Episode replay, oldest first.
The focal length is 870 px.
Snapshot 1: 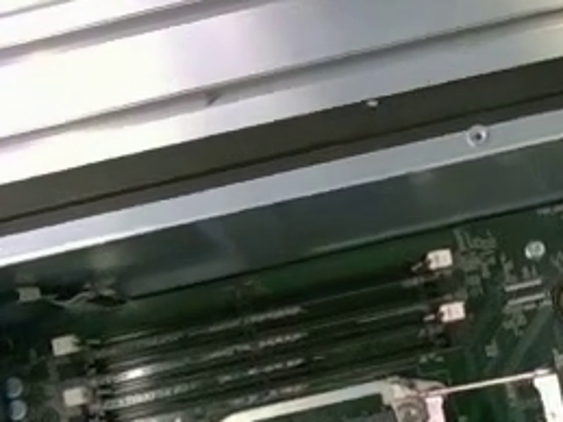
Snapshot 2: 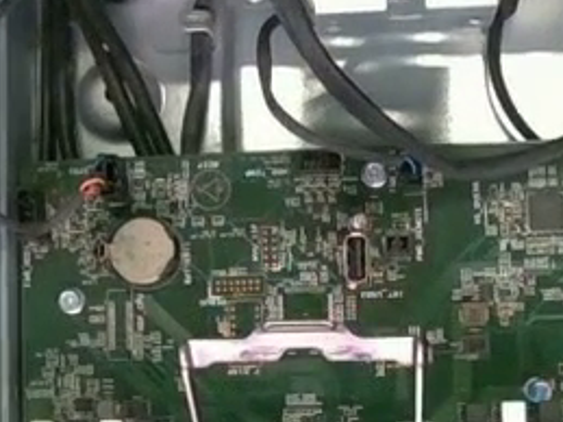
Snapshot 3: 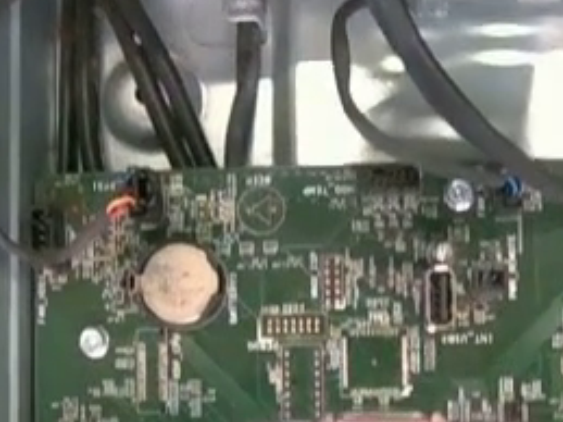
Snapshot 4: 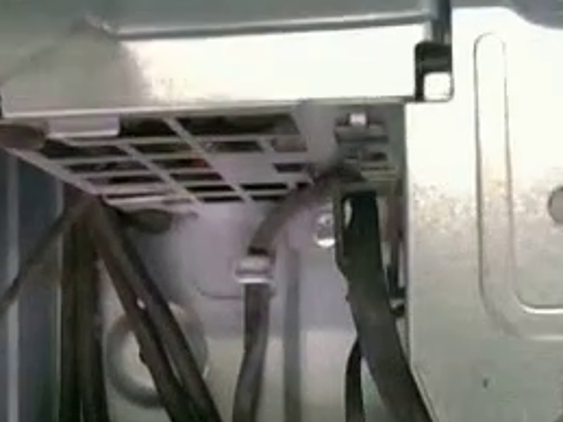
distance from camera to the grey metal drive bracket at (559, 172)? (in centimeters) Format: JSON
{"result_cm": 12.8}

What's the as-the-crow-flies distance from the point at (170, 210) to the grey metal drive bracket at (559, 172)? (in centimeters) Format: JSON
{"result_cm": 12.4}

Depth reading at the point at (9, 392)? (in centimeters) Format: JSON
{"result_cm": 21.0}

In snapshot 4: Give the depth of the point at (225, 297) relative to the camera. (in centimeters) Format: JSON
{"result_cm": 23.3}

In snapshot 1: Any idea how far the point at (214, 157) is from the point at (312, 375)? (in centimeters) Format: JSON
{"result_cm": 15.6}

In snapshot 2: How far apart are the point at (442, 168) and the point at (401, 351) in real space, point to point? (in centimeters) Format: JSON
{"result_cm": 5.4}

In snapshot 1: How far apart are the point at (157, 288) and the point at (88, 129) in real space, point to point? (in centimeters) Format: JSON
{"result_cm": 8.5}

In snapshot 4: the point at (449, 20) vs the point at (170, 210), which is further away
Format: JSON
{"result": "point at (170, 210)"}

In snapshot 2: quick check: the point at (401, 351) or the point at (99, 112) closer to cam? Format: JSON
{"result": "point at (401, 351)"}

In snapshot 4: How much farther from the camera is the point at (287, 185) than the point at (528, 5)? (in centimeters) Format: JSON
{"result_cm": 7.1}

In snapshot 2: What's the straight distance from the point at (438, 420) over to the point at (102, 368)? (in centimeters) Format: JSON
{"result_cm": 10.3}

